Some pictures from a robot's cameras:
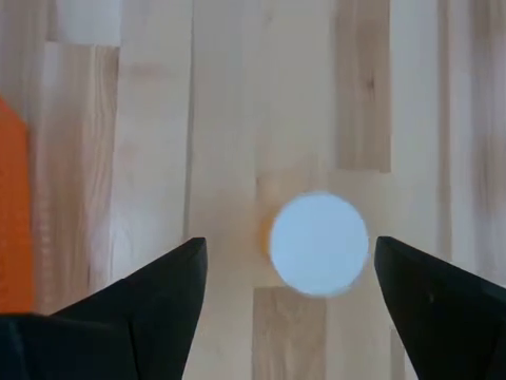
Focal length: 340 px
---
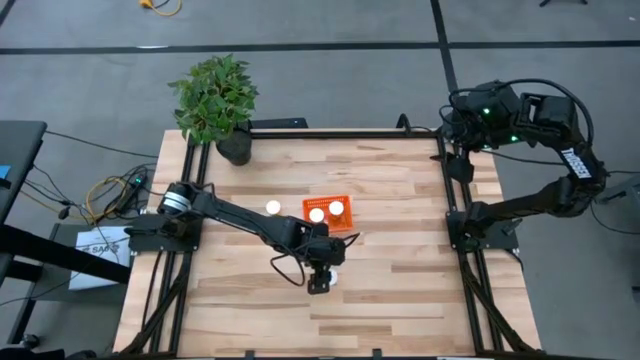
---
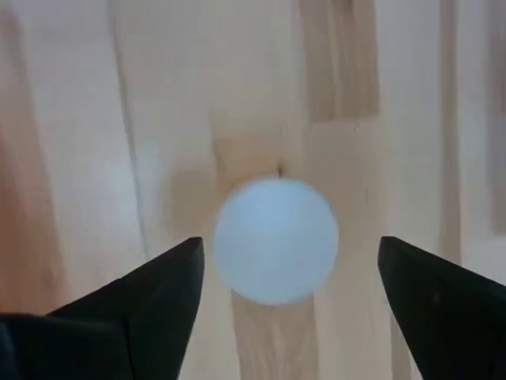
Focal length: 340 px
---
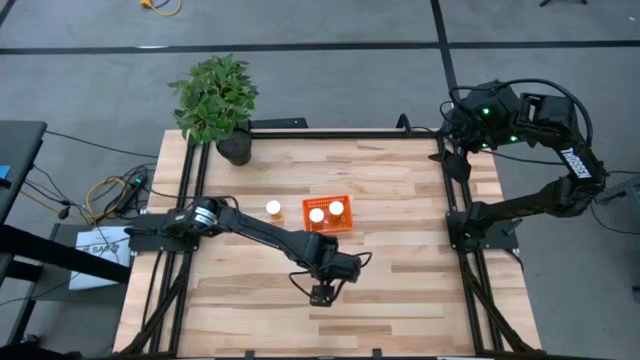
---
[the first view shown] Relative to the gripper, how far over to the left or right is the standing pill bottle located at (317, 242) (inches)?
0.5 inches right, more or less.
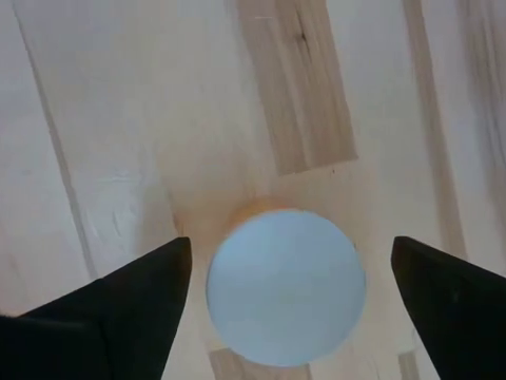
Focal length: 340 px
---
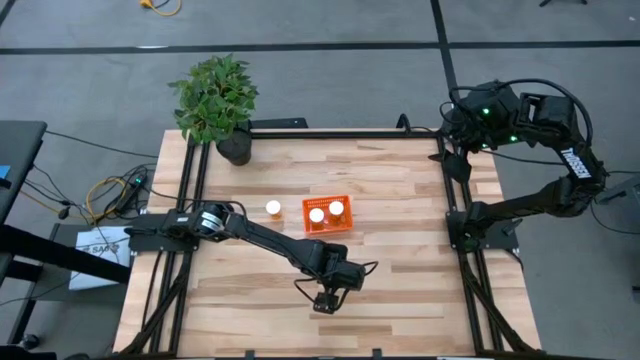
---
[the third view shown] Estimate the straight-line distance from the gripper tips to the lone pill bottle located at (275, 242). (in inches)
My estimate: 0.5 inches.
